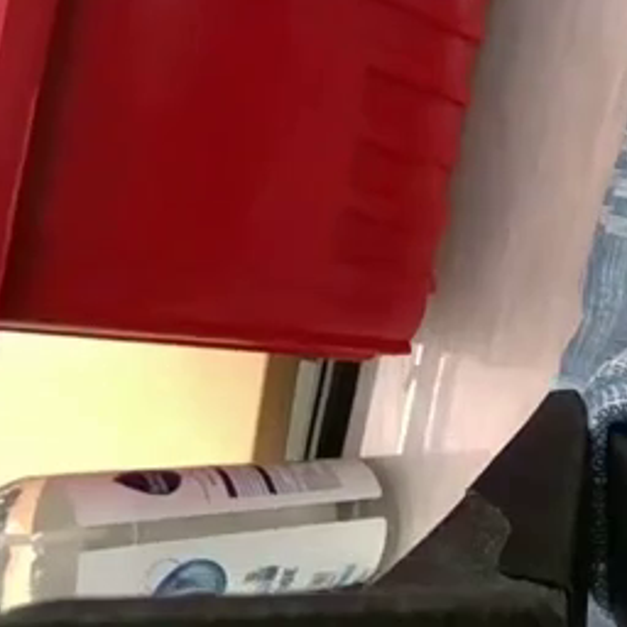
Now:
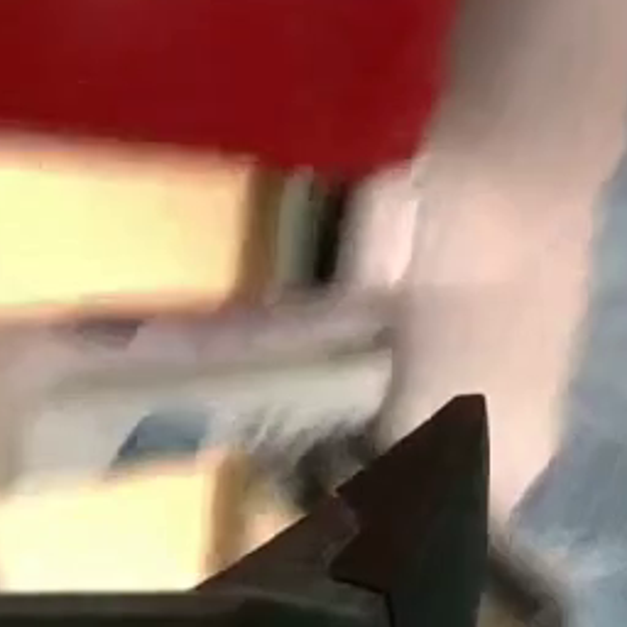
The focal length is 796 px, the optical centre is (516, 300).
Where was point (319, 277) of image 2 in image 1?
[327, 454]
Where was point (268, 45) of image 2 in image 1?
[298, 253]
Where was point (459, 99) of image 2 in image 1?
[449, 292]
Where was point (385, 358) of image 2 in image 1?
[386, 520]
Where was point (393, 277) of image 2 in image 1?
[392, 450]
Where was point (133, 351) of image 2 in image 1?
[168, 509]
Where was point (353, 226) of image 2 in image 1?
[359, 409]
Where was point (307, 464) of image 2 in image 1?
hidden
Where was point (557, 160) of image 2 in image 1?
[528, 338]
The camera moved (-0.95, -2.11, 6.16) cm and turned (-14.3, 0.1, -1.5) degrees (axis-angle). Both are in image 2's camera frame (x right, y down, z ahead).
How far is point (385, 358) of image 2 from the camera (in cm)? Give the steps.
Match in image 1: (386, 520)
Lens distortion: small
Without the rotation = (386, 520) rotated by (14.3, -0.1, 1.5) degrees = (386, 313)
Shift in y = 313 - 358 = -45 px
Pixels from centre = 313 - 300 = 13 px
Depth = (focal length * move down - pixels from centre * move ahead) / shift = (796 * (-2.11) - 13 * 6.16) / (-45) = (-1679.56 - 80.08) / (-45) = -1759.64 / (-45) = 39.1 cm
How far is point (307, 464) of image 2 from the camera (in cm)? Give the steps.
Match in image 1: hidden, so can't triangulate
Estimated depth: about 41.4 cm
